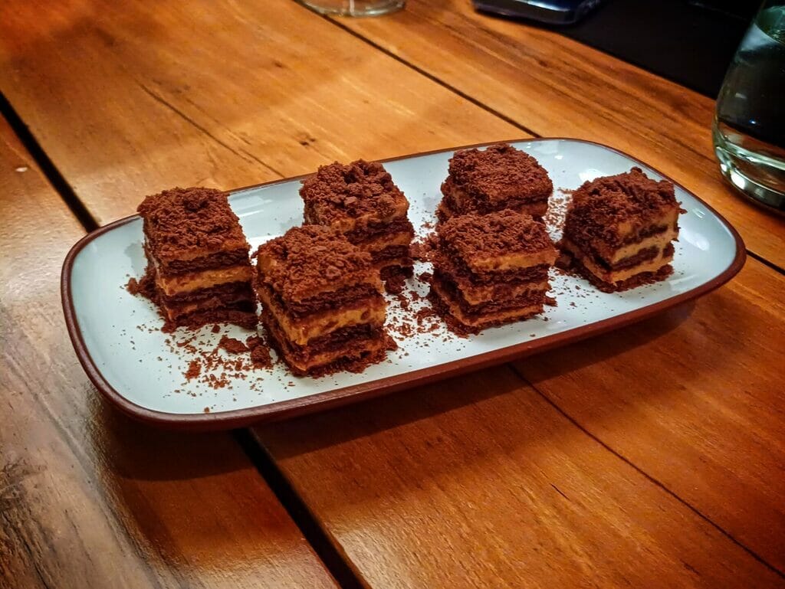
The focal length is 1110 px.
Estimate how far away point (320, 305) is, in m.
0.42
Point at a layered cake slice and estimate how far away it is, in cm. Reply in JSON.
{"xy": [322, 302], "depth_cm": 42.2}
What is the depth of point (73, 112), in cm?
58.1
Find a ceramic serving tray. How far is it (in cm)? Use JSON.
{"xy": [420, 355], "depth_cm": 43.7}
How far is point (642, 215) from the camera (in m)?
0.47
